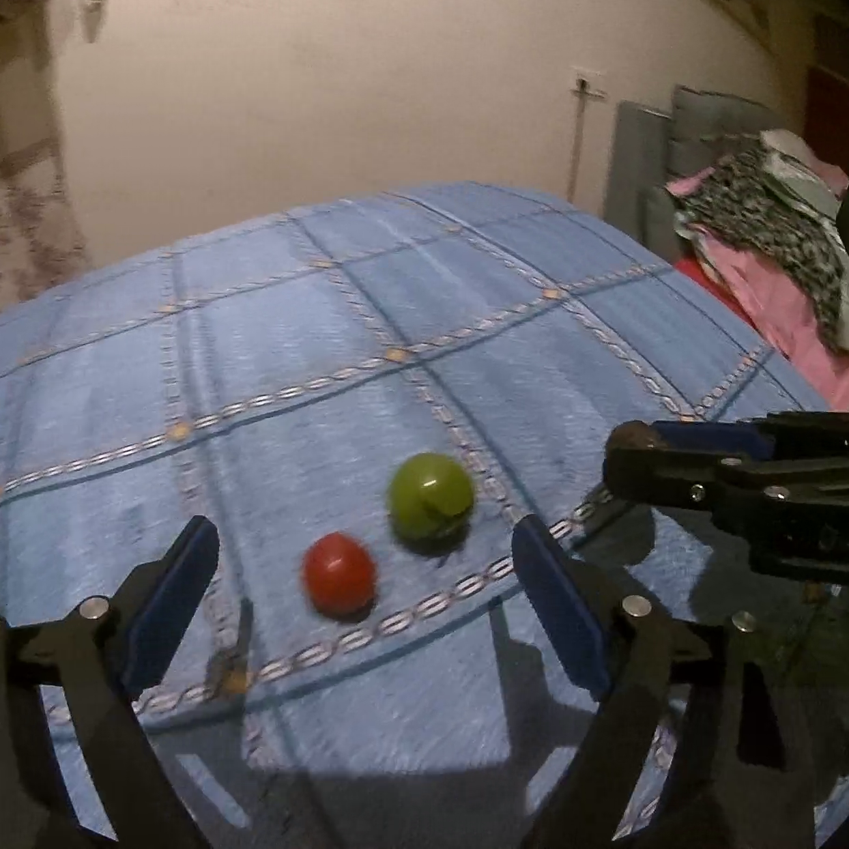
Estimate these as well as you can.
How far are the red tomato at <338, 571> and the green tomato at <430, 495> from each other? Answer in a sentence. -> A string stretched from the red tomato at <338, 571> to the green tomato at <430, 495> would measure 42 mm.
how wide would u say the green tomato at <430, 495> is
Answer in a sentence. -> To fit around the green tomato at <430, 495>, the fingers should spread 33 mm.
the grey panel vs the red tomato at <338, 571>, which is further away
Answer in a sentence. -> Of the grey panel and the red tomato at <338, 571>, the one farther from the camera is the grey panel.
How far away does the green tomato at <430, 495> sit from the point where this was shot? Answer in a sentence. -> The z-distance from the camera to the green tomato at <430, 495> is 146 mm.
